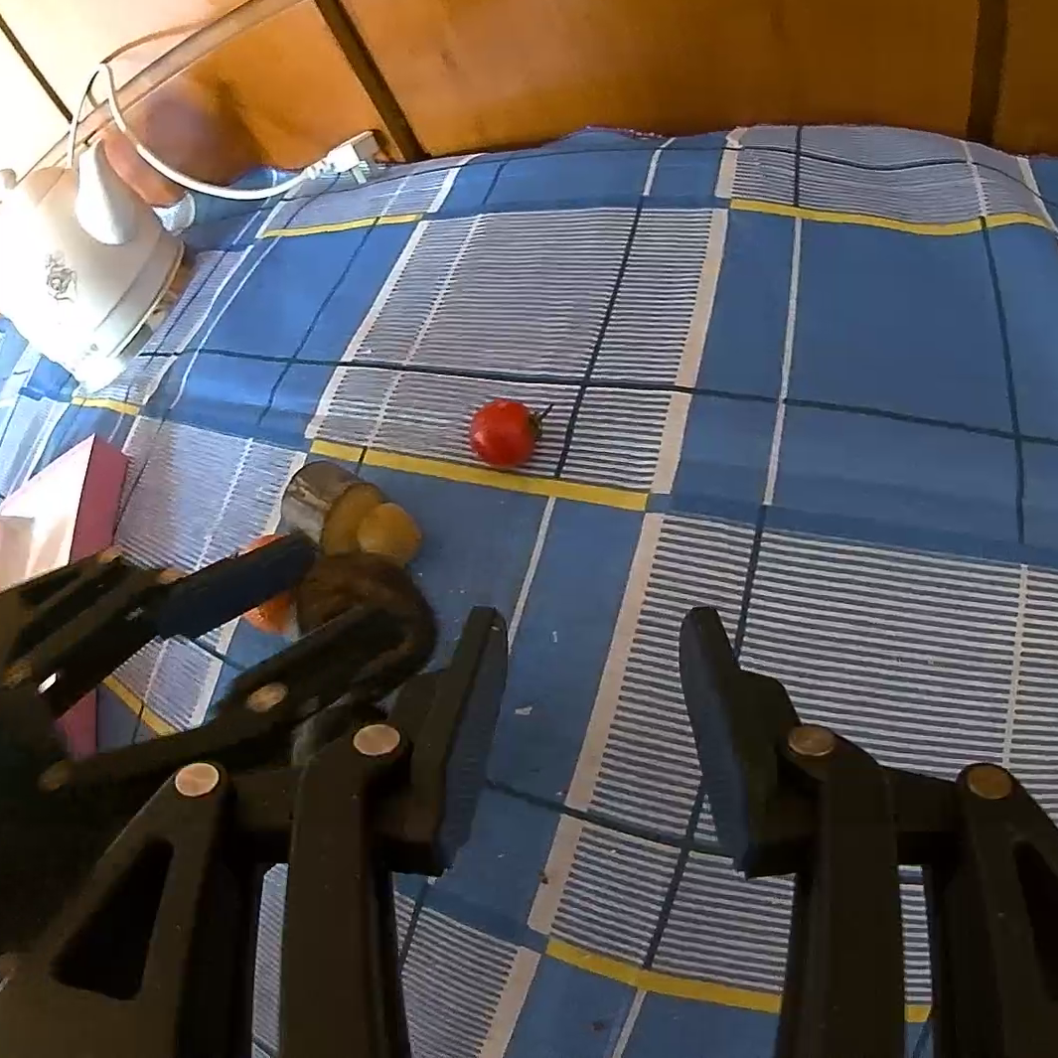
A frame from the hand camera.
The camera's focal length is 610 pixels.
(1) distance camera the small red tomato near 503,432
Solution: About 0.225 m.
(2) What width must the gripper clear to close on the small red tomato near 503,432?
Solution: Just about 0.026 m.
